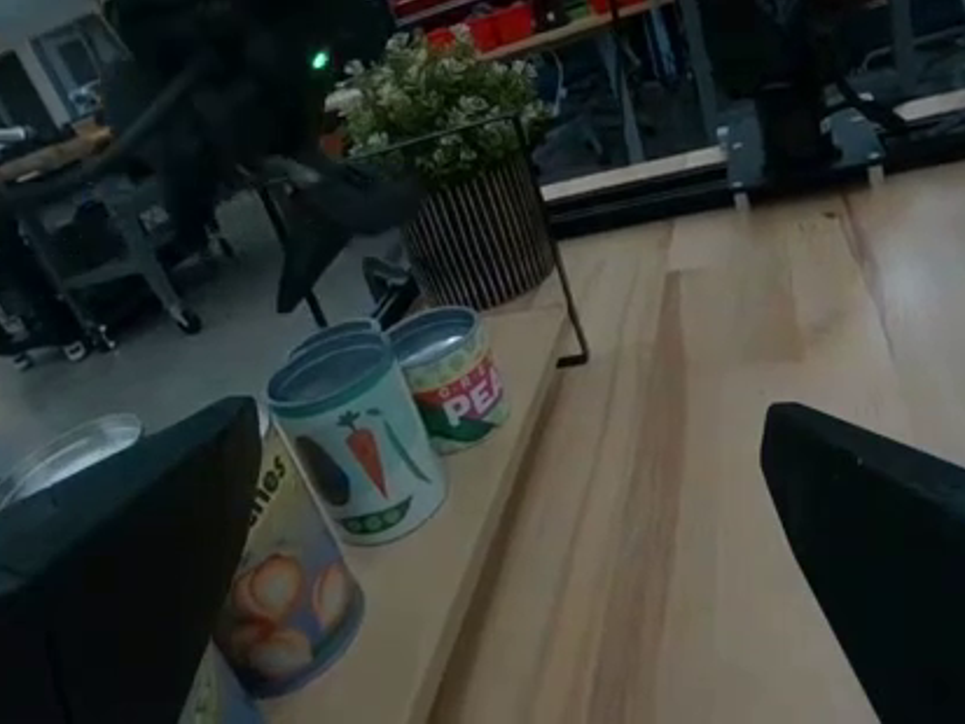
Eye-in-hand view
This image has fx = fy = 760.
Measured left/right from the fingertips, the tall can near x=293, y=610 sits 2.9 in to the left.
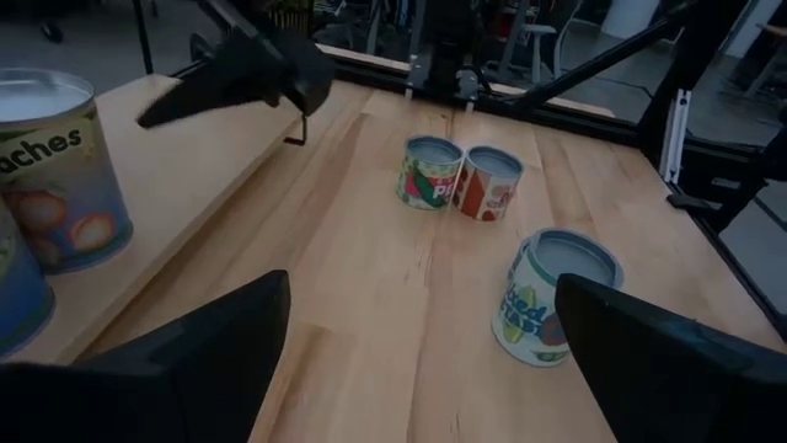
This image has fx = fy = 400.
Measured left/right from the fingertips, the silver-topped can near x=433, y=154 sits 1.2 in to the right.
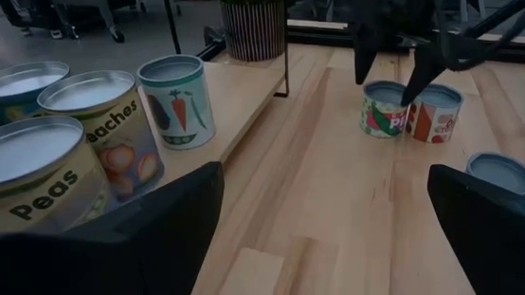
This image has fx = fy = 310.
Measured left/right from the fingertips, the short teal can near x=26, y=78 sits 9.6 in to the left.
